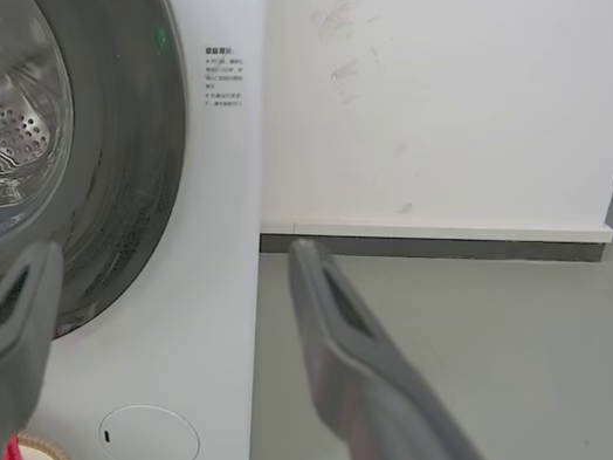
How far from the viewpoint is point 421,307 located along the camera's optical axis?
3.538 ft

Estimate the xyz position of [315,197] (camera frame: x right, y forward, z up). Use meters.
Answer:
(0.013, 1.174, 0.066)

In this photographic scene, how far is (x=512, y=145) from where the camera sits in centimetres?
114.6

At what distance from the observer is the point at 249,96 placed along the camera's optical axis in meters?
0.458

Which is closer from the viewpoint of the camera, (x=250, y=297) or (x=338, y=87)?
(x=250, y=297)

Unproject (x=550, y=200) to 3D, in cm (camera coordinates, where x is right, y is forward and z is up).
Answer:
(43.8, 119.9, 5.6)

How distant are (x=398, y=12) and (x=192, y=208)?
678 mm

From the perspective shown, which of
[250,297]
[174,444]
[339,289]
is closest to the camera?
[339,289]

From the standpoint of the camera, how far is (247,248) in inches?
20.42

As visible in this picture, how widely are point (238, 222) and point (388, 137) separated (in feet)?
2.192

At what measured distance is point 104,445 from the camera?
2.069 feet

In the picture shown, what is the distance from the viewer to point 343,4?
1014 millimetres

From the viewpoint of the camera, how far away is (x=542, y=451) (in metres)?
0.815

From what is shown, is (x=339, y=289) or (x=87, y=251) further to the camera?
(x=87, y=251)

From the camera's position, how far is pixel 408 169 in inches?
45.38

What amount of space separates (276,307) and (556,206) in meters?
0.560

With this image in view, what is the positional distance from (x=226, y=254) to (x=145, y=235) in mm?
87

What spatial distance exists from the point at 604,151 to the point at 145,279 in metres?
0.936

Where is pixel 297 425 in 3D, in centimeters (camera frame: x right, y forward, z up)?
(-1.3, 80.2, -26.3)

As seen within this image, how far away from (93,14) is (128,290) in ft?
0.848

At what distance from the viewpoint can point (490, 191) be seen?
3.879 ft

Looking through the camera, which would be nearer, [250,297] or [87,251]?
[87,251]

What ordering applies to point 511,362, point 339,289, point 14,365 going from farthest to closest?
point 511,362
point 339,289
point 14,365
